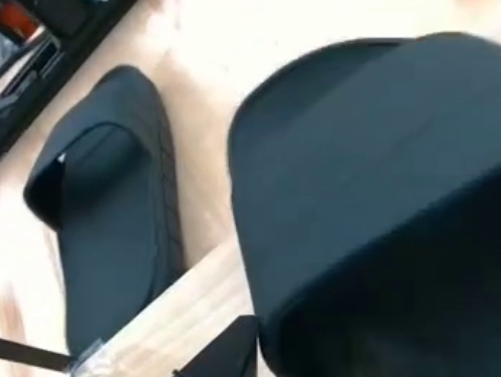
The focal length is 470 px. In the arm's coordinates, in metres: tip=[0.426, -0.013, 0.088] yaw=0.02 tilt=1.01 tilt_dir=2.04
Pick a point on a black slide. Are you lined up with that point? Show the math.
Black slide: pixel (102, 187)
Going straight down, the gripper lands at: (297, 332)
Error right in the image ≈ -0.173 m
Error up in the image ≈ 0.149 m
Image right, in the arm's axes = (cos(yaw), sin(yaw)) = (cos(0.02), sin(0.02)) = (1.000, 0.020)
Image up, in the arm's axes = (-sin(yaw), cos(yaw)) = (-0.020, 1.000)
Move = error right * image right + error up * image up = -0.173 * (1.000, 0.020) + 0.149 * (-0.020, 1.000) = (-0.176, 0.146) m
Goal = tip + move = (0.426, -0.013) + (-0.176, 0.146) = (0.250, 0.133) m
Distance to move = sqrt((-0.176)^2 + 0.146^2) = 0.229 m
Lined up (within 0.02 m)? 0.229 >= 0.02, so no
